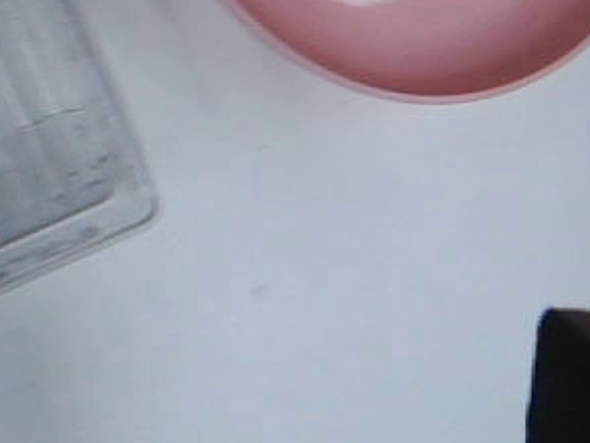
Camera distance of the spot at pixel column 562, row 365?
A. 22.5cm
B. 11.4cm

B.

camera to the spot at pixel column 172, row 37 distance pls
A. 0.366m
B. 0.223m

A.

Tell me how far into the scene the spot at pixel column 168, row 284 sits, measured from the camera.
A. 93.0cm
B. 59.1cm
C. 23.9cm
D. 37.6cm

D.

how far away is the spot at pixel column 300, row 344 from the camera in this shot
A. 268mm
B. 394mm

B.

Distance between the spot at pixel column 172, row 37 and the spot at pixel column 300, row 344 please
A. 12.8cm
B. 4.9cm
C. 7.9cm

A.

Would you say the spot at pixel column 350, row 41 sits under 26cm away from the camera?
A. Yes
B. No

B.

